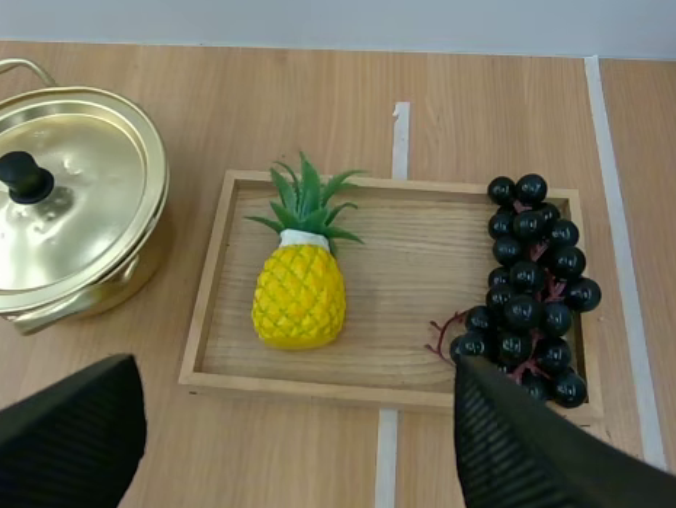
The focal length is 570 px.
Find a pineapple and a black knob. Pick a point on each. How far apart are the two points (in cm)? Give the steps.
Pineapple: pixel (297, 315), depth ≈ 32.8 cm
Black knob: pixel (29, 184), depth ≈ 34.5 cm
Offset in the image plane ≈ 18.4 cm
Depth offset = 34.5 - 32.8 = 1.7 cm
Straight-line distance = sqrt(offset in the image plane^2 + depth offset^2) = sqrt(18.4^2 + 1.7^2) = 18.5 cm
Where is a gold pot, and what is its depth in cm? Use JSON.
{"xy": [32, 213], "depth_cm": 35.1}
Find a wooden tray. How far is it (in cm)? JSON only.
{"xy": [423, 264], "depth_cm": 40.1}
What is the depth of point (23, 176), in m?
0.339
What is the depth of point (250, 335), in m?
0.381
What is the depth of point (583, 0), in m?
0.443
